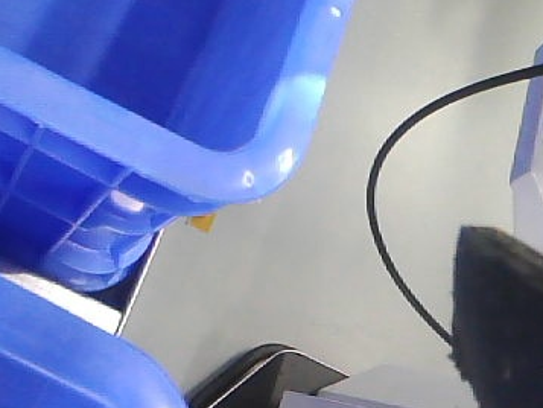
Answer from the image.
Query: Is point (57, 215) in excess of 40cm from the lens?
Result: nope
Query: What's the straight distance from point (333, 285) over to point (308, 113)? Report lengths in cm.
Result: 95.8
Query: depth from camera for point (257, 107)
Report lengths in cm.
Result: 22.5
